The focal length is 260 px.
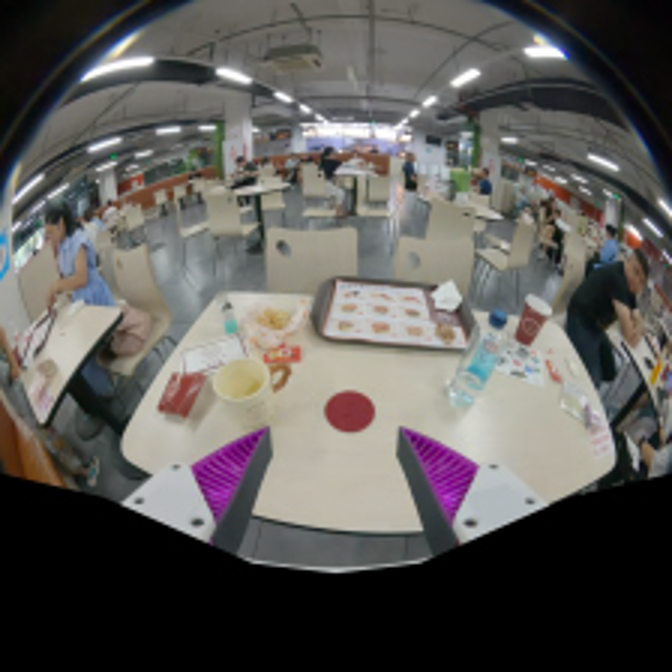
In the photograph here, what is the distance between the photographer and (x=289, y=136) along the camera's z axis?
581.7 centimetres

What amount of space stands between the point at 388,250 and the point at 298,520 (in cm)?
302.2

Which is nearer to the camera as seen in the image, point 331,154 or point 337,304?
point 337,304

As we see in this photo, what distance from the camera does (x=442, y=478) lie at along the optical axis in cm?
9.0

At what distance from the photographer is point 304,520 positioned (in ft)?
1.01

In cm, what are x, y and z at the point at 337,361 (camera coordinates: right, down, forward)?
(0.0, 5.8, 56.5)

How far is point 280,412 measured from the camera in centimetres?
46.1

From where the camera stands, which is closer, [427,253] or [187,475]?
[187,475]

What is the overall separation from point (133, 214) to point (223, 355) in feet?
14.17

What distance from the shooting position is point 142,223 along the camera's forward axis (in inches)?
122.67

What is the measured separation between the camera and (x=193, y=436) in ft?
1.33

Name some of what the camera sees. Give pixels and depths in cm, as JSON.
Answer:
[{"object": "table", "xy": [346, 481], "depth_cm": 36.3}]

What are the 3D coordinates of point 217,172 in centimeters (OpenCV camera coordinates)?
(-316.5, -426.8, 537.0)

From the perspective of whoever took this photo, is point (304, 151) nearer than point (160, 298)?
No

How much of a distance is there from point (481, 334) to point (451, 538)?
1.215 feet

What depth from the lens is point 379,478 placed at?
0.37 metres

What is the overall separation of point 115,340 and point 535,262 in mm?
5112

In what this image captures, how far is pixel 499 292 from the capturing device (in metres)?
2.38
